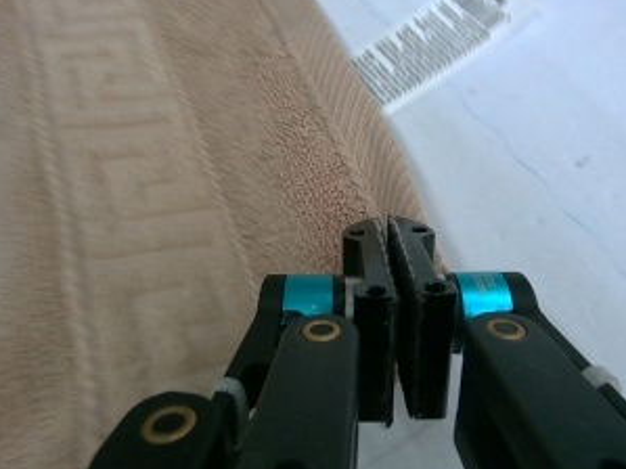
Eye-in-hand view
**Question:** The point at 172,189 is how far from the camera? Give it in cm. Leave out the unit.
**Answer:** 14.0

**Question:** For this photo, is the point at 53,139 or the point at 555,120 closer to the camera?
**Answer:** point at 555,120

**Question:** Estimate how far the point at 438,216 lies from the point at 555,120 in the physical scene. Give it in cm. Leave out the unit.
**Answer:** 4.5

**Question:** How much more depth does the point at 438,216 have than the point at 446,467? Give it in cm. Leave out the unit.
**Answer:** 2.6

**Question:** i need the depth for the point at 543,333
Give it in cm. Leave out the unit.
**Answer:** 6.7

